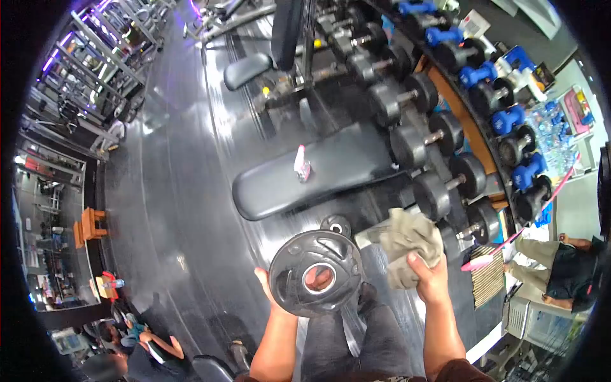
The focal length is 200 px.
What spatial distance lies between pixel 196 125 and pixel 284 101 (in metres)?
0.845

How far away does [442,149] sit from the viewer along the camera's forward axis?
74.7cm

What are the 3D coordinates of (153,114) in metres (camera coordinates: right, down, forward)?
(-1.944, -0.943, 1.630)

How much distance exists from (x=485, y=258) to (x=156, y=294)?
299.6 centimetres

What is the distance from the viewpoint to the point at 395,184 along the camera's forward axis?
131.8 centimetres

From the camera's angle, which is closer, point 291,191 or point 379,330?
point 379,330

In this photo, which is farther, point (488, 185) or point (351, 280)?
point (488, 185)

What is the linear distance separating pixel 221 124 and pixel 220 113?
158mm

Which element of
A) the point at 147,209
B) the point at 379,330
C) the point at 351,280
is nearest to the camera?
the point at 351,280

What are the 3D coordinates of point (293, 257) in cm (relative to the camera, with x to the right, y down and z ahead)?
(-3.6, 11.1, 32.7)

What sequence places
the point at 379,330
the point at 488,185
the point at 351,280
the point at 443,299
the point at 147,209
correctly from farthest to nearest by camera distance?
the point at 147,209 > the point at 488,185 > the point at 379,330 > the point at 351,280 > the point at 443,299

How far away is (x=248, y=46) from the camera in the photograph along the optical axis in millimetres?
1774

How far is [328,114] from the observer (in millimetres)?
1419

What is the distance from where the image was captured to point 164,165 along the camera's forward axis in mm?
1469

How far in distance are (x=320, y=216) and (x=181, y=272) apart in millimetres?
1313

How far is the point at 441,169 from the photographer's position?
72.4 centimetres

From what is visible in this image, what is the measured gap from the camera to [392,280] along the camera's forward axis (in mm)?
319

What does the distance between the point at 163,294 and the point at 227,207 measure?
113.1cm

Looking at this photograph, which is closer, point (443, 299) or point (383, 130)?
point (443, 299)

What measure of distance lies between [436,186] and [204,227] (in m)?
1.553

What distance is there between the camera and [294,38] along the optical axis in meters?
0.833

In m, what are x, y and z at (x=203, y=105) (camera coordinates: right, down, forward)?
(-1.108, -0.872, 1.588)

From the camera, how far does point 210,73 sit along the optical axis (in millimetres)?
1727
